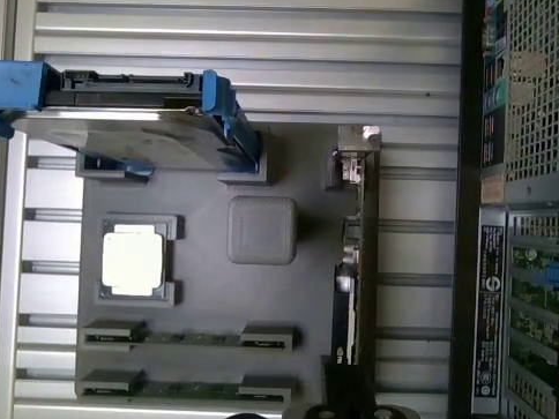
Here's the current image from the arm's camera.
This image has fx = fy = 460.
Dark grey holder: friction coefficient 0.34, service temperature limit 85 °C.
I want to know how far the square processor chip at (134, 262) is from the camera.

Approximately 32.0 cm.

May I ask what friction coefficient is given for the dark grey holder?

It is 0.34.

camera to the surface at (163, 65) distance pls

Approximately 34.9 cm.

How far is the surface at (166, 241) from me, looking through this camera?

Approximately 33.3 cm.

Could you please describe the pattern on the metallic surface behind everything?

It has long parallel ridges separated by narrow dark grooves.

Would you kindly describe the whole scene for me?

Several computer parts are arranged in a dark grey holder on a ridged metallic surface, including a drive in a blue-ended frame, a square silver chip and two thin strips lying side by side. A card with a metal bracket stands on the right of the holder. Along the right edge of the photo is part of a metal enclosure with perforated panels.

What depth would a depth sensor at the camera report for the point at (357, 143)?

Approximately 21.0 cm.

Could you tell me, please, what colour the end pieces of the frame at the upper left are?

The end pieces of the frame are blue.

